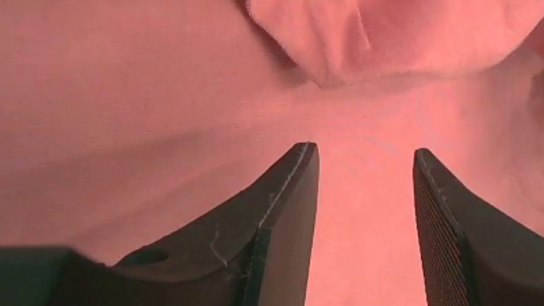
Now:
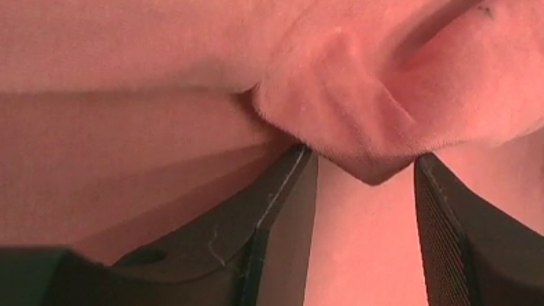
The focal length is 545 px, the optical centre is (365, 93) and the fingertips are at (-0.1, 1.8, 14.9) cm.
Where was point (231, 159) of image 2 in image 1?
[227, 51]
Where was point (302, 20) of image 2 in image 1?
out of view
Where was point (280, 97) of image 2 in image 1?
[268, 3]
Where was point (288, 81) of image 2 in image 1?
out of view
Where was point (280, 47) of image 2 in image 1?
out of view
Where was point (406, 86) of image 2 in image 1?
[375, 14]
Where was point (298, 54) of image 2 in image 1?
out of view
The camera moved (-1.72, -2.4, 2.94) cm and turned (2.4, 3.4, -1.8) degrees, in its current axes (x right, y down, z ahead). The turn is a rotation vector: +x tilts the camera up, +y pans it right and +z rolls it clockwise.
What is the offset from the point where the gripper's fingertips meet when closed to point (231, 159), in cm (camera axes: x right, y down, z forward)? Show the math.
In image 1: (227, 51)
Lens distortion: small
Corrected for the turn = (227, 51) rotated by (-2.4, -3.4, 1.8) degrees = (193, 69)
Shift in y = 69 - 159 = -90 px
Pixels from centre = 69 - 93 = -24 px
Depth = (focal length * move down - pixels from centre * move ahead) / shift = (545 * (-2.4) - (-24) * 2.94) / (-90) = (-1308 - (-70.56)) / (-90) = -1237.44 / (-90) = 13.7 cm
Right of the camera = (x - centre x) * depth / focal length = (231 - 365) * 13.7 / 545 = -3.4 cm
Down from the camera = (y - centre y) * depth / focal length = (159 - 93) * 13.7 / 545 = 1.7 cm
From the fingertips = (right, down, depth) - fingertips = (-3.4, 1.7, 13.7) - (-0.1, 1.8, 14.9) = (-3.3, -0.1, -1.2) cm
Is that point where the fingertips would close? maybe
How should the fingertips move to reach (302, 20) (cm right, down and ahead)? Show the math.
In image 1: out of view, so can't triangulate
Depth ~ 13.6 cm
Right of the camera = (x - centre x) * depth / focal length = (302 - 365) * 13.6 / 545 = -1.6 cm
Down from the camera = (y - centre y) * depth / focal length = (20 - 93) * 13.6 / 545 = -1.8 cm
From the fingertips = (right, down, depth) - fingertips = (-1.6, -1.8, 13.6) - (-0.1, 1.8, 14.9) = (-1.5, -3.6, -1.3) cm
Is that point where the fingertips would close? no
